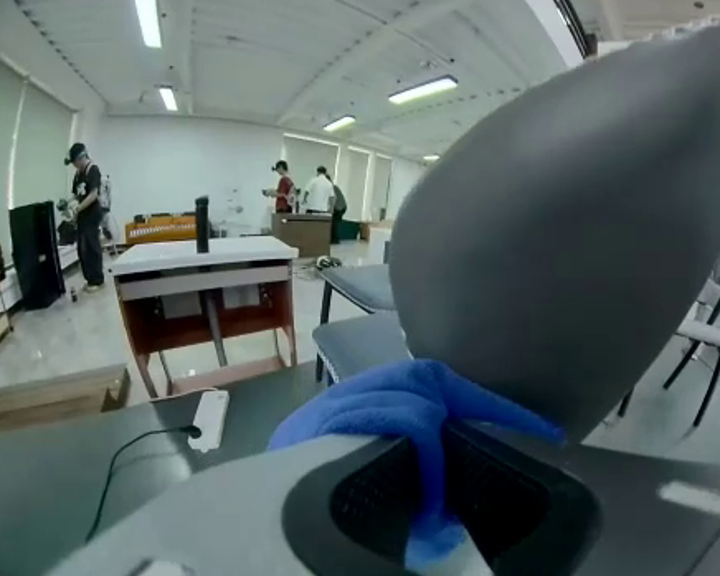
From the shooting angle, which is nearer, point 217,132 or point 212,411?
point 212,411

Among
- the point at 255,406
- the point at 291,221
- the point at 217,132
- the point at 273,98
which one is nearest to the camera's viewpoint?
the point at 255,406

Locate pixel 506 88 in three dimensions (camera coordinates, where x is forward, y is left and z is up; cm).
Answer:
(250.9, -178.5, 279.3)

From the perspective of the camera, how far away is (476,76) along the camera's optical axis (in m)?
2.47

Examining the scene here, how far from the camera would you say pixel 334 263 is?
3.30 metres

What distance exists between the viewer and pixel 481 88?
8.924 feet

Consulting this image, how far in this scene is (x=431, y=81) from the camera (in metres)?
2.44

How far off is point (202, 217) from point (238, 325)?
53.0 cm

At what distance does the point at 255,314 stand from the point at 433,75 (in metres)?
3.60

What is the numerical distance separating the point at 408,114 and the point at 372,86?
1121 millimetres

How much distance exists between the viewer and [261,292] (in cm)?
129.2

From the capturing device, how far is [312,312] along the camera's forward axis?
2362mm

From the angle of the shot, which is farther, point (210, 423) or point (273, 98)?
point (273, 98)

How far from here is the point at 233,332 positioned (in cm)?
106.8

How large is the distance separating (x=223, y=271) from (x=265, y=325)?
377 millimetres

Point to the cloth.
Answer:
(392, 408)

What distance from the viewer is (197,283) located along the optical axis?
2.556 ft

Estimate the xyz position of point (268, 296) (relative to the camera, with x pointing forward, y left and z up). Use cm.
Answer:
(127.5, 45.9, -3.9)

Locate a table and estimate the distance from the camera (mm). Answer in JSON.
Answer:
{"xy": [210, 278], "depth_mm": 797}
